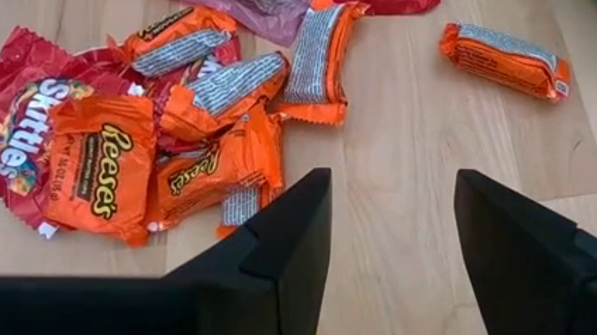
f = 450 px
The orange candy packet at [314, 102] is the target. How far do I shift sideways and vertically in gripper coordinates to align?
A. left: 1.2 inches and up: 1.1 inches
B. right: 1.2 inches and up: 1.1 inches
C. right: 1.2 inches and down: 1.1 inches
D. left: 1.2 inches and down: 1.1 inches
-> D
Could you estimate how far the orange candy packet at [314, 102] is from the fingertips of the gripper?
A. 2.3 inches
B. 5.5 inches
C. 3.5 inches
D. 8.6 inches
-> B
